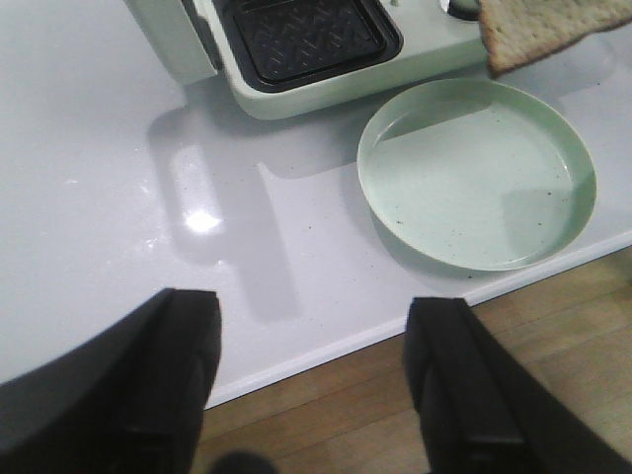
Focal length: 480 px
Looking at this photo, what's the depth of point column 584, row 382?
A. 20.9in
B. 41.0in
B. 41.0in
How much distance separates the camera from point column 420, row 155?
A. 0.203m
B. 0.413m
B. 0.413m
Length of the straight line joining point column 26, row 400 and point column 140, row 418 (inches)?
0.7in
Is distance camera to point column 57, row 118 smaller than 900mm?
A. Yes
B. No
A. Yes
